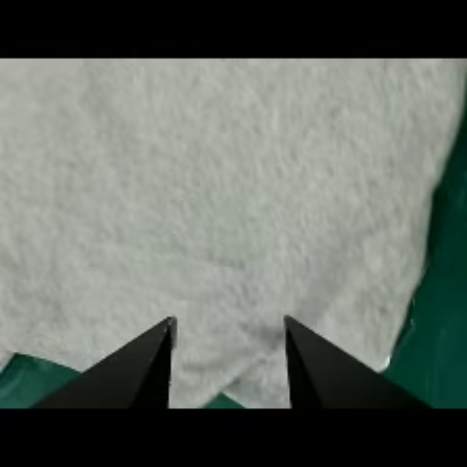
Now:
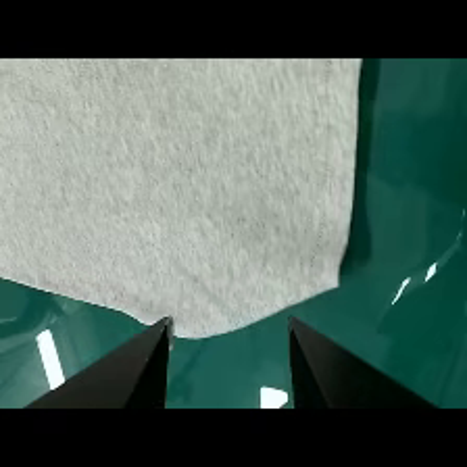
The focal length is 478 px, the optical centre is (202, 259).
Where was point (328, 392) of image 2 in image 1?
on the gripper
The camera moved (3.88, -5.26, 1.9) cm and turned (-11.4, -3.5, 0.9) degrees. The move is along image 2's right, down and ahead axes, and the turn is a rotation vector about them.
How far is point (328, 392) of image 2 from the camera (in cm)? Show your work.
Same point in image 1: it moves with the camera, so can't triangulate
Depth by eye ~ 12.9 cm
